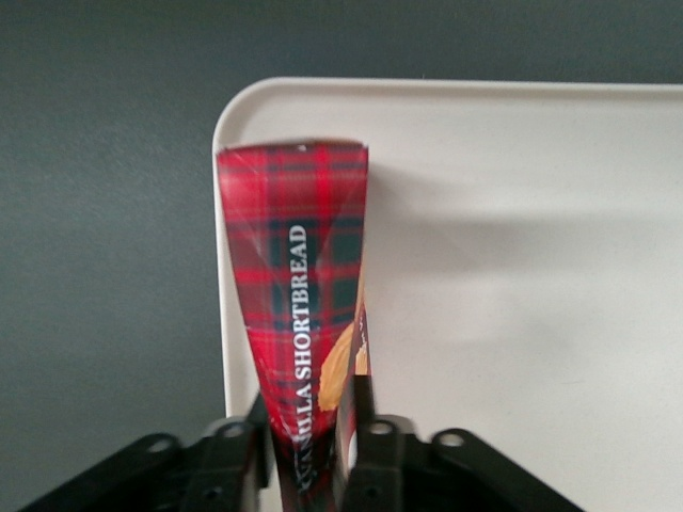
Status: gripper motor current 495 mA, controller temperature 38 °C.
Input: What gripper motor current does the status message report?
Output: 495 mA
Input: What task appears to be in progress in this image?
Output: Gripping a package over a tray
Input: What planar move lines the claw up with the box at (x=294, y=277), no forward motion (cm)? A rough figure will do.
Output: 0 to the left, 6 up
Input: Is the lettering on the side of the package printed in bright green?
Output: No, the lettering on the package is white.
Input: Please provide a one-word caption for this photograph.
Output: Shortbread
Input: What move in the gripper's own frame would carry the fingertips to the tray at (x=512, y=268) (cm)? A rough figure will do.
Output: 10 to the right, 4 up, 7 forward
